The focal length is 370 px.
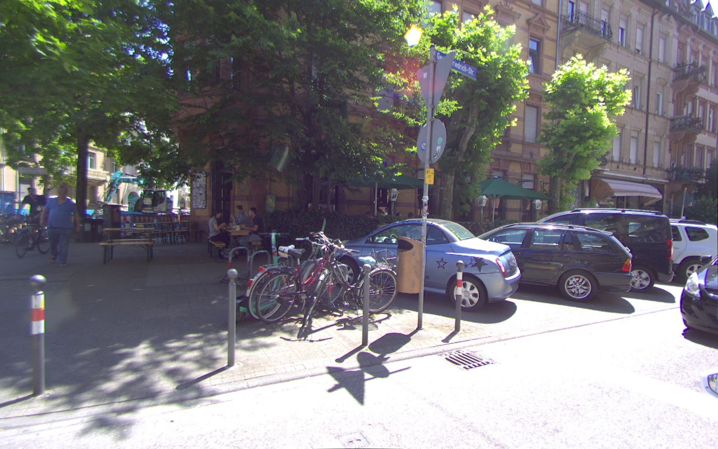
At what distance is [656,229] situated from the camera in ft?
28.1

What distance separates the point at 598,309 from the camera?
660 centimetres

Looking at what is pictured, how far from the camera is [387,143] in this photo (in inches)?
354

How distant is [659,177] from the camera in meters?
26.8

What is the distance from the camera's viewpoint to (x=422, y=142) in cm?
919

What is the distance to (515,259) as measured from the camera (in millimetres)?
6375

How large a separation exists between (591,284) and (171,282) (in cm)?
819

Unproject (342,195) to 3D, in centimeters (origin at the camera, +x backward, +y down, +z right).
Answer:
(-1527, -126, -78)

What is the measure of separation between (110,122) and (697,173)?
37.5 meters

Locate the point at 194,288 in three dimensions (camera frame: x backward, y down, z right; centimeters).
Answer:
(-642, 103, -292)

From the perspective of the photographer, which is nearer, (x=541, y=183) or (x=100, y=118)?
(x=100, y=118)

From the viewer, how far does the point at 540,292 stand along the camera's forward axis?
7.75m

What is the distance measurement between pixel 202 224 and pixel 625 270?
14168 millimetres

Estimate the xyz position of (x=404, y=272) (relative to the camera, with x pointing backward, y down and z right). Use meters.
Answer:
(-5.76, 0.69, 0.67)

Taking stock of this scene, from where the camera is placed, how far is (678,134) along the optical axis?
27.3m

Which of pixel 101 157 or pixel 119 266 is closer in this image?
pixel 119 266

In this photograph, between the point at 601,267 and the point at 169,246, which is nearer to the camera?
the point at 601,267

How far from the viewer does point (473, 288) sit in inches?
246

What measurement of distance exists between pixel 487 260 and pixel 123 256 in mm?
9092

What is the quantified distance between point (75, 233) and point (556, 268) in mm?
10748

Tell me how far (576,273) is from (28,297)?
31.3 feet

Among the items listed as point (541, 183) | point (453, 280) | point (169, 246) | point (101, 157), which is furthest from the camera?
point (101, 157)

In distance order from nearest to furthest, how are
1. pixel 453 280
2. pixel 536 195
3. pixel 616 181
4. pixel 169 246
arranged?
pixel 453 280 < pixel 169 246 < pixel 536 195 < pixel 616 181
